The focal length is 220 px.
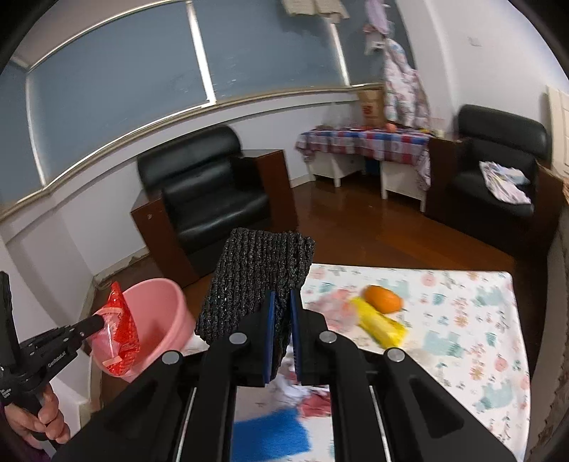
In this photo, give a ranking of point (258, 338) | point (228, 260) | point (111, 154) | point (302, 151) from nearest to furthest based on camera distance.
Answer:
1. point (258, 338)
2. point (228, 260)
3. point (111, 154)
4. point (302, 151)

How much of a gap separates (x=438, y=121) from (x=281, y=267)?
1.403 m

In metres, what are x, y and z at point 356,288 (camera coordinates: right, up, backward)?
(0.112, -0.073, -0.319)

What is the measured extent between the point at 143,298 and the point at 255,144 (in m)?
1.705

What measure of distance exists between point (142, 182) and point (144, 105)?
62.6cm

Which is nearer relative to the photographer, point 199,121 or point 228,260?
point 228,260

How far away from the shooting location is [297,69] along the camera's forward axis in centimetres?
164.1

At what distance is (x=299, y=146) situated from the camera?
6.599 ft

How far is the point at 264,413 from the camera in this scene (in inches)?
7.60

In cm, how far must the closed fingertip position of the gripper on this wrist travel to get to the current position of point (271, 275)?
2.2

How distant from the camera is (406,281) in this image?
29.8 centimetres

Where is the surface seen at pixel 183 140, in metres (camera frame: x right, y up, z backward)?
(-0.734, 0.746, -1.373)

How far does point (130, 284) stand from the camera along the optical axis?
131.2 cm

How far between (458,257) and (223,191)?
4.896 ft

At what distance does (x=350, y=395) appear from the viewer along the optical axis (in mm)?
47

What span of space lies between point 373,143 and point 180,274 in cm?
152.1

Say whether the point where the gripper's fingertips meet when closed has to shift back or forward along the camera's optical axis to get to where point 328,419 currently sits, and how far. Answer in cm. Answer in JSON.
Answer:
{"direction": "forward", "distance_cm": 4.4}

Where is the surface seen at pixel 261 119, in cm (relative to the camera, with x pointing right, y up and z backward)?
(-19.4, 107.0, -171.3)

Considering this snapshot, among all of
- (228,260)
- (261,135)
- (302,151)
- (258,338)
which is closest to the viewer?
(258,338)

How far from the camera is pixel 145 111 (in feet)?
3.910

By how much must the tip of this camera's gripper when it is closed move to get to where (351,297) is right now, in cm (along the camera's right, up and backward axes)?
(8.9, -3.8, -14.6)

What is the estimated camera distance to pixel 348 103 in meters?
2.095

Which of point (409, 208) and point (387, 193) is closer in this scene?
point (409, 208)

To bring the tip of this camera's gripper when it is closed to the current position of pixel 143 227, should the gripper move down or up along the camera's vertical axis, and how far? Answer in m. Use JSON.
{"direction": "up", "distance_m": 0.102}

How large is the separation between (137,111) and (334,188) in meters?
1.817

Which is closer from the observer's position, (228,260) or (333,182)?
(228,260)

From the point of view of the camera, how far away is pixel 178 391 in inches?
1.99
